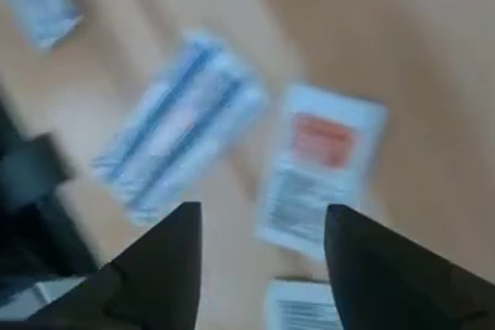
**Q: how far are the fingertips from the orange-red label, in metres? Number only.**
0.057

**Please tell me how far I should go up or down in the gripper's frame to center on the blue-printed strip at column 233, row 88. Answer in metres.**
up: 0.013

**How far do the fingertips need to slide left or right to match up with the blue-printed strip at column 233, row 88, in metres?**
left: 0.006

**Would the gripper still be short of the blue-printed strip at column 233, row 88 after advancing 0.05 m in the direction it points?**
Yes

